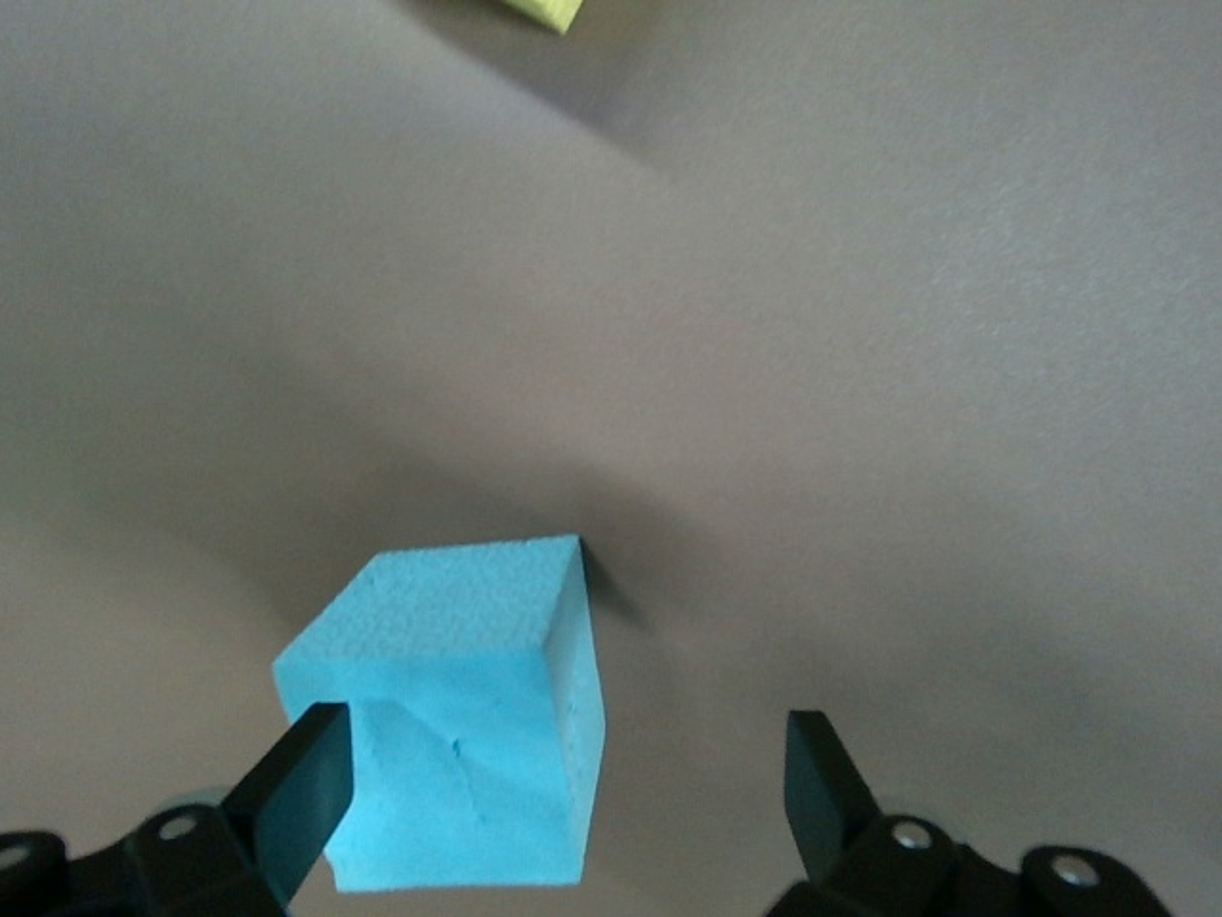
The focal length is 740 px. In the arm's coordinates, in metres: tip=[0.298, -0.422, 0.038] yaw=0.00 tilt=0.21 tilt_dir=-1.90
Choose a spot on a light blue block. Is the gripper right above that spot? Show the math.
Light blue block: pixel (455, 650)
Going straight down, the gripper lands at: (570, 746)
Offset right in the picture ≈ -0.021 m
Offset up in the picture ≈ 0.029 m
Picture right, in the arm's axes = (cos(yaw), sin(yaw)) = (cos(0.00), sin(0.00)) = (1.000, 0.000)
Picture up, in the arm's axes = (-sin(yaw), cos(yaw)) = (0.000, 1.000)
Move = offset right × picture right + offset up × picture up = -0.021 × (1.000, 0.000) + 0.029 × (0.000, 1.000) = (-0.021, 0.029) m
Goal = tip + move = (0.298, -0.422) + (-0.021, 0.029) = (0.277, -0.393) m
Length of the move = √((-0.021)² + 0.029²) = 0.036 m
Lined up (within 0.02 m)? 0.036 ≥ 0.02, so no
